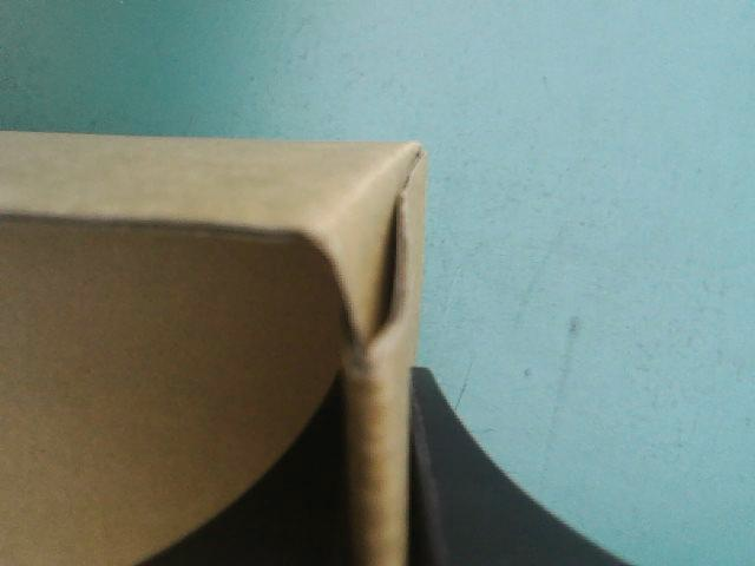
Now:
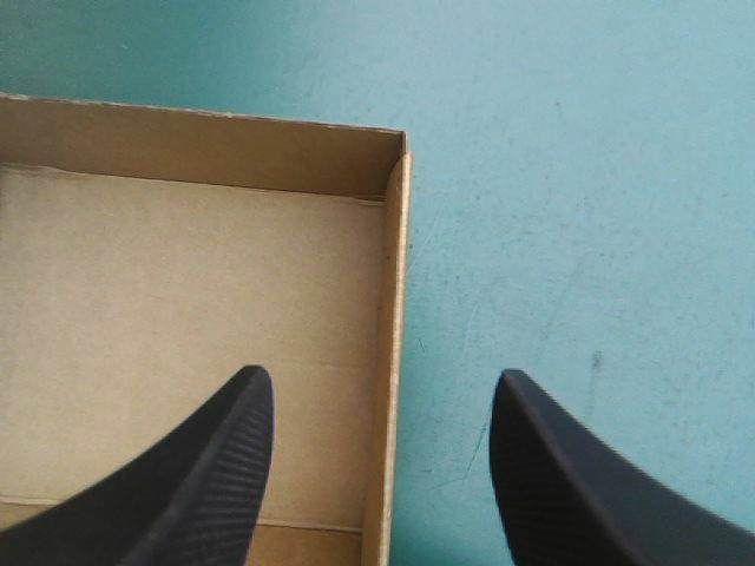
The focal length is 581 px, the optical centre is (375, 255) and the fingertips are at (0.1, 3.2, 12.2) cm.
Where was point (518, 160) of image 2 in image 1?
[505, 130]
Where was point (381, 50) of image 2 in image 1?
[376, 18]
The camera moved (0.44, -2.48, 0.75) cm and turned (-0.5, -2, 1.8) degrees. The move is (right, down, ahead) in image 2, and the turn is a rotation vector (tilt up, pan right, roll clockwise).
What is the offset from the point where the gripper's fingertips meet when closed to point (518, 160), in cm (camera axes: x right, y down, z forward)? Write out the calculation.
Match in image 1: (505, 130)
Lens distortion: small
With the camera's turn undone = (505, 130) rotated by (0.5, 2, -1.8) degrees = (523, 119)
Disparity in y = 119 - 160 = -41 px
Pixels from centre = 119 - 255 = -136 px
Depth = (focal length × move down - pixels from centre × move ahead) / disparity = (581 × (-2.48) - (-136) × 0.75) / (-41) = (-1440.88 - (-102)) / (-41) = -1338.88 / (-41) = 32.7 cm
Right of the camera = (x - centre x) × depth / focal length = (518 - 375) × 32.7 / 581 = 8.0 cm
Down from the camera = (y - centre y) × depth / focal length = (160 - 255) × 32.7 / 581 = -5.3 cm
From the fingertips = (right, down, depth) - fingertips = (8.0, -5.3, 32.7) - (0.1, 3.2, 12.2) = (7.9, -8.5, 20.5) cm
Would the fingertips close on that exact spot? no
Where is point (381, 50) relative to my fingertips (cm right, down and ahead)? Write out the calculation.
Match in image 1: (376, 18)
Lens distortion: small
With the camera's turn undone = (376, 18) rotated by (0.5, 2, -1.8) degrees = (389, 12)
Disparity in y = 12 - 50 = -38 px
Pixels from centre = 12 - 255 = -243 px
Depth = (focal length × move down - pixels from centre × move ahead) / disparity = (581 × (-2.48) - (-243) × 0.75) / (-38) = (-1440.88 - (-182.25)) / (-38) = -1258.63 / (-38) = 33.1 cm
Right of the camera = (x - centre x) × depth / focal length = (381 - 375) × 33.1 / 581 = 0.3 cm
Down from the camera = (y - centre y) × depth / focal length = (50 - 255) × 33.1 / 581 = -11.7 cm
From the fingertips = (right, down, depth) - fingertips = (0.3, -11.7, 33.1) - (0.1, 3.2, 12.2) = (0.2, -14.9, 20.9) cm
Would the fingertips close on that exact spot? no
